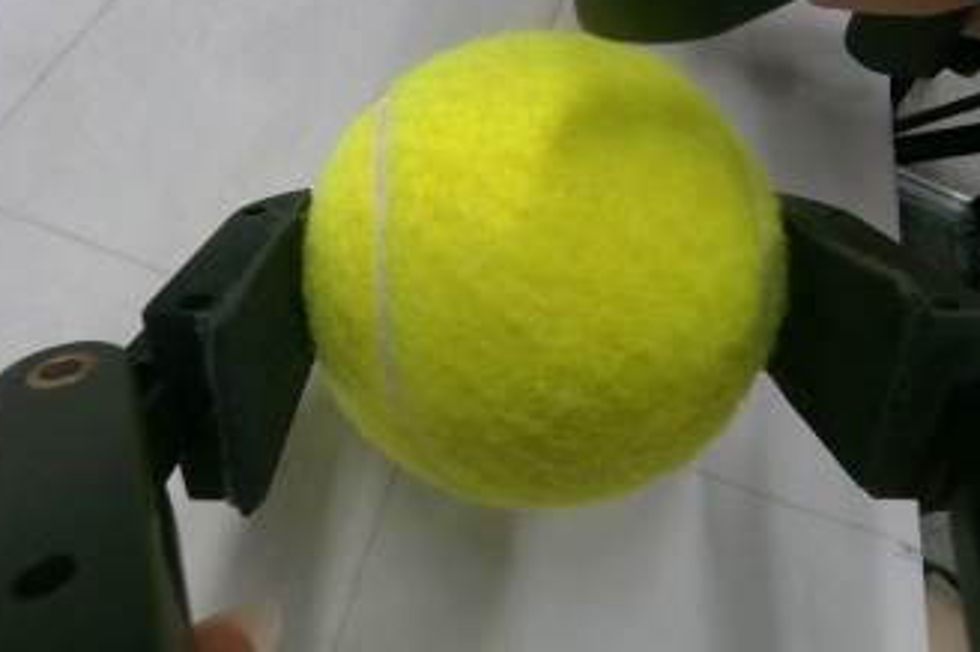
Measured across, the tennis ball comes to 58 millimetres.
